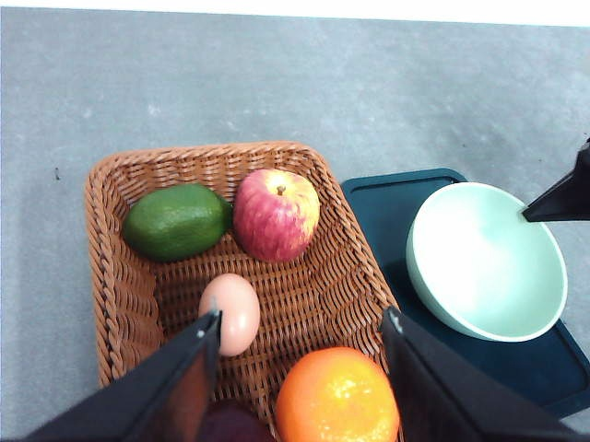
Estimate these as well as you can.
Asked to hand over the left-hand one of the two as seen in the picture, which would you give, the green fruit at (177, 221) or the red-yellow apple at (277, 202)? the green fruit
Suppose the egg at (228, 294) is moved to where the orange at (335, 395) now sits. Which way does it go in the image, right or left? right
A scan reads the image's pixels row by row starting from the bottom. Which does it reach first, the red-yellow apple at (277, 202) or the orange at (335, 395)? the orange
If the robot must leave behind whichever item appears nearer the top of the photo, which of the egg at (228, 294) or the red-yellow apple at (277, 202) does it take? the egg
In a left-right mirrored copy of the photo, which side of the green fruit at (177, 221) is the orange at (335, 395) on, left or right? left
